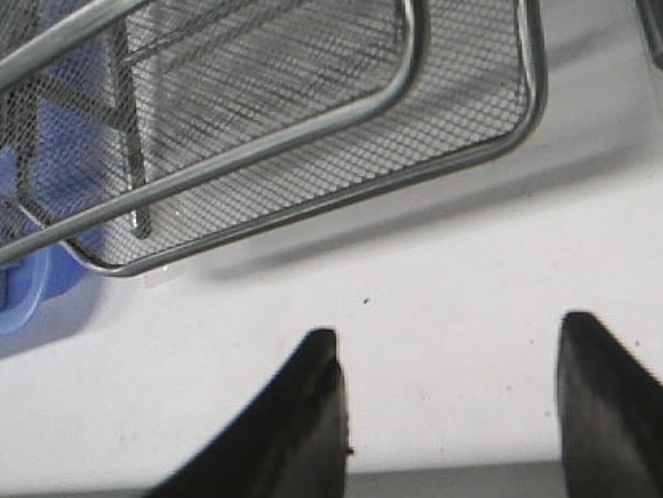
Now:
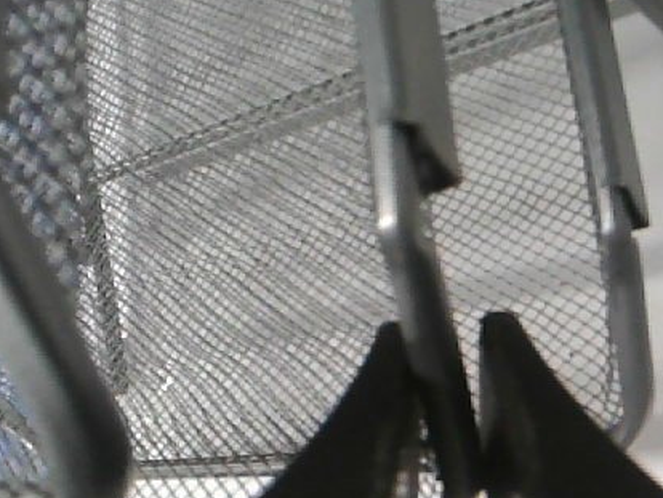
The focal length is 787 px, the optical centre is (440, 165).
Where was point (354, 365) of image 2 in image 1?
[340, 173]
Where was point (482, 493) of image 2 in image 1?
on the gripper
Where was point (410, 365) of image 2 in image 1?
on the gripper
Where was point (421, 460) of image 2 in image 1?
on the gripper
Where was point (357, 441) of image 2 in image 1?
on the gripper
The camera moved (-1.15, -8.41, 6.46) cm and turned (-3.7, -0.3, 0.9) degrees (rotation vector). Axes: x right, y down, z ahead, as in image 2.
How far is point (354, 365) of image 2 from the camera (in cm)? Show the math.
Same point in image 1: (340, 173)
Lens distortion: small
Without the rotation = (340, 173) rotated by (3.7, 0.3, -0.9) degrees = (344, 124)
Parallax in y = 124 - 365 = -241 px
Pixels from centre = 124 - 165 = -41 px
Depth = (focal length · move down - pixels from centre · move ahead) / parallax = (787 · (-8.41) - (-41) · 6.46) / (-241) = (-6618.67 - (-264.86)) / (-241) = -6353.81 / (-241) = 26.4 cm
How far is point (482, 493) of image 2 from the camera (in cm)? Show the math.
Same point in image 1: it moves with the camera, so can't triangulate
Depth by eye ≈ 7.1 cm
